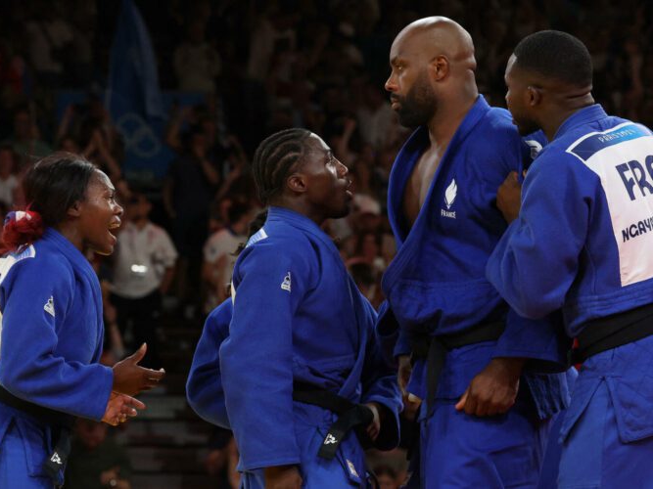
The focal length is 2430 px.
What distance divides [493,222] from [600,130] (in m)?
0.67

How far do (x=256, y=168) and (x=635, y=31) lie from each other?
21384mm

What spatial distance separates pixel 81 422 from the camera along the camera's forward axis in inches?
635

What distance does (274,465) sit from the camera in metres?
7.66

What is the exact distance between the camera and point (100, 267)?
19558 mm

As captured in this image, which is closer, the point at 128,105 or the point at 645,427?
the point at 645,427

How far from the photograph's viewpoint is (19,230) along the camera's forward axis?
8.46 m

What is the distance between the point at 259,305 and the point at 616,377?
1.35 m

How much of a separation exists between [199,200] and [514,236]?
1479 centimetres

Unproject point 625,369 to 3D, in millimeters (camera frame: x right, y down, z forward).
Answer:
(863, 361, 7012)

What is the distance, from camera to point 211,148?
23.1m

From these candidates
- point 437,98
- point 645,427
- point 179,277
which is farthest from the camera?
point 179,277

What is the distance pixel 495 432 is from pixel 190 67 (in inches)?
716

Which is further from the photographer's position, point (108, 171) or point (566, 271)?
point (108, 171)

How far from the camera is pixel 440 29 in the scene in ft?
27.1

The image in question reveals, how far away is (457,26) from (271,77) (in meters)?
17.4

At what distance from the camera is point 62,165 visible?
8.83 m

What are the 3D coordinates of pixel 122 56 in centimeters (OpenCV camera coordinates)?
(-205, -190, 2448)

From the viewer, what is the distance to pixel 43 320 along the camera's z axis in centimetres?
803

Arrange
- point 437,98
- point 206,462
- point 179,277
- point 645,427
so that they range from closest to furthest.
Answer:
point 645,427, point 437,98, point 206,462, point 179,277

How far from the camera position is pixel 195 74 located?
25630 mm

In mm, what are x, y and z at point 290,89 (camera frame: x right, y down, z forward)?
(-381, -1632, 25554)

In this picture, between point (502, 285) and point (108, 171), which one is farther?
point (108, 171)
